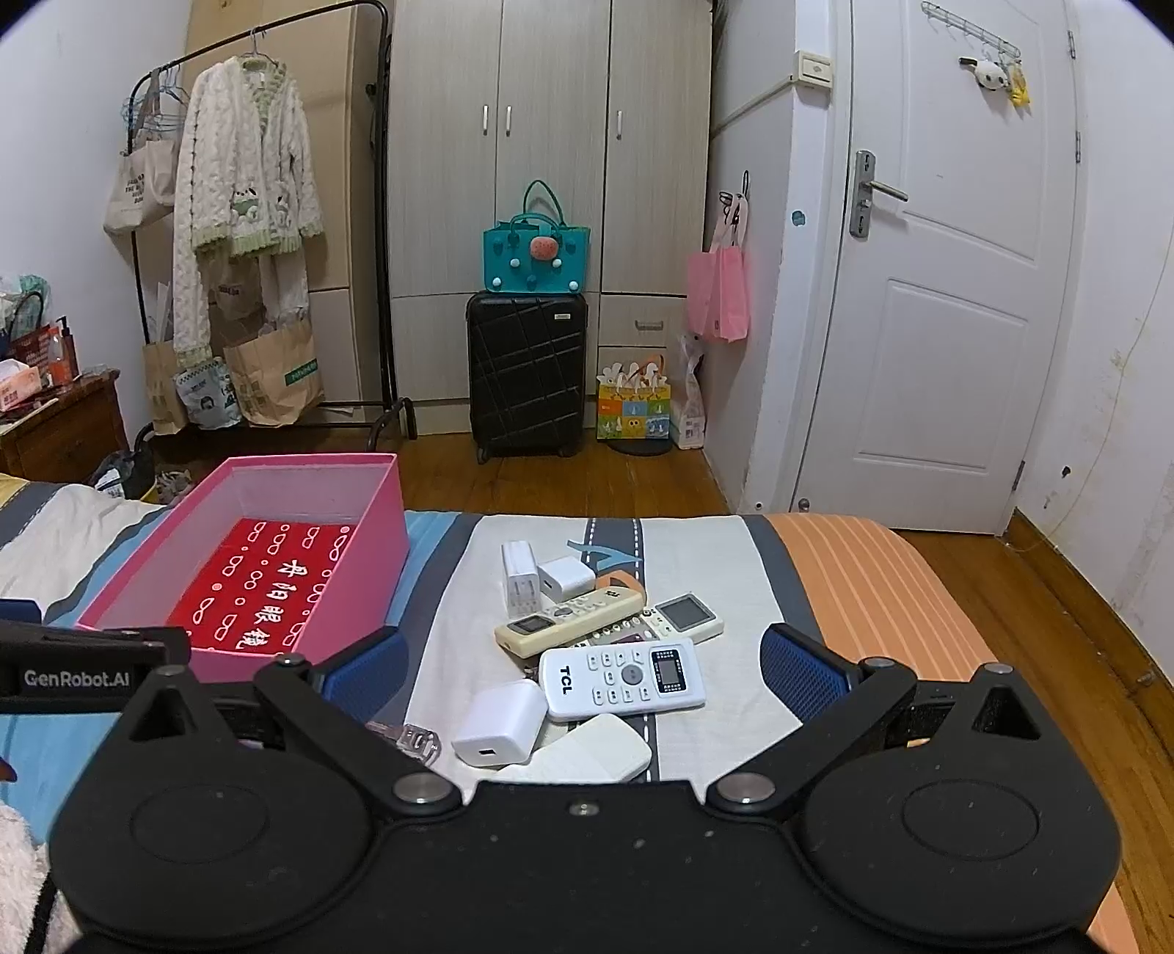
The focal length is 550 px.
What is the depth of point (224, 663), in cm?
27.2
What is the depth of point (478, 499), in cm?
155.2
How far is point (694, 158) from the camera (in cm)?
153.5
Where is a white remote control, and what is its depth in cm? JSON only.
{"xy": [625, 677], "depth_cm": 39.3}
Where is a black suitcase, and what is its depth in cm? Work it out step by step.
Position in the image: (527, 343)
Edges: (469, 377), (584, 377)
Size in the image = 584 - 469 = 115 px
Actual size ≈ 35.2 cm
Distance from the camera = focal length · actual size / size in the image = 550 · 35.2 / 115 = 168.3 cm
